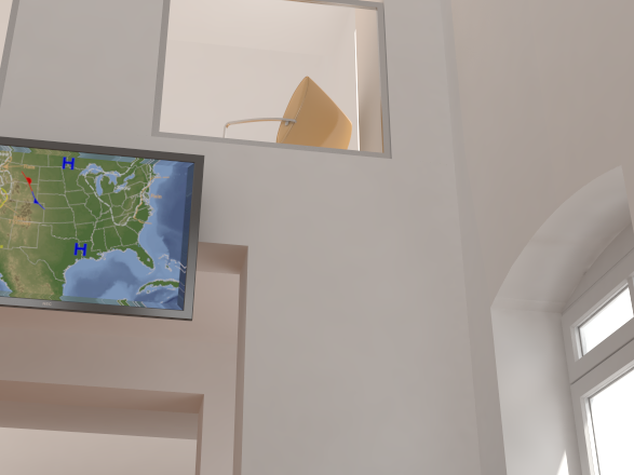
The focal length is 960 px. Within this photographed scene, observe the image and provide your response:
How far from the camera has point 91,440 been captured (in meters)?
10.5

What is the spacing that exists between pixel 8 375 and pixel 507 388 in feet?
12.7

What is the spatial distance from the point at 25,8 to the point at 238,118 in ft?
4.45

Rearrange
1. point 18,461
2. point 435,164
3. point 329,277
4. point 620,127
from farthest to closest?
point 18,461, point 435,164, point 329,277, point 620,127

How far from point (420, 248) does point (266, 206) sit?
83 cm

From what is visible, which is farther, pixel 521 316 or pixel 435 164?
pixel 435 164

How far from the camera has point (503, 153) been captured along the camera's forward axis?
181 inches

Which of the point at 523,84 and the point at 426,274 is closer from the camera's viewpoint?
the point at 523,84

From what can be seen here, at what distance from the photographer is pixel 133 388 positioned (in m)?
6.88

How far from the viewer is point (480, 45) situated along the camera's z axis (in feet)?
16.6

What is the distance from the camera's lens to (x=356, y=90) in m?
5.44

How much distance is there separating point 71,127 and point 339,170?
1.44 m

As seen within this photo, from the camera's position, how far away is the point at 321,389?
456 cm

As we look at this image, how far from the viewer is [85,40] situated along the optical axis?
205 inches

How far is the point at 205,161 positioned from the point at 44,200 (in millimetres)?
903

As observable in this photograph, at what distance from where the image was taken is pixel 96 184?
4.58 m

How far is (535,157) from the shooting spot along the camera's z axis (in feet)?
13.8

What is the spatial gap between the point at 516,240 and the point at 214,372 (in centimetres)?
333

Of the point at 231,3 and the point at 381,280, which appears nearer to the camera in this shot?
the point at 381,280

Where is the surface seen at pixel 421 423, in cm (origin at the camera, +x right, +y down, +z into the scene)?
(49, 88, 459)

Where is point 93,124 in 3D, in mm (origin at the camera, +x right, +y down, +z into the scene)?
(-1180, -596, 4975)

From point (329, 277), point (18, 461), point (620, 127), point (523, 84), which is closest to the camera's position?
point (620, 127)

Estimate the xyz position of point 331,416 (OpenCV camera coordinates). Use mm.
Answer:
(63, 836, 4513)
